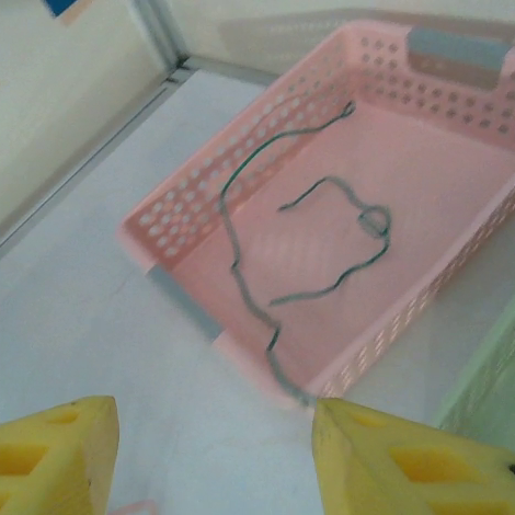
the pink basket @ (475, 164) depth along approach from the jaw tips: 28.2cm.
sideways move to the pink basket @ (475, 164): 21.4cm right.
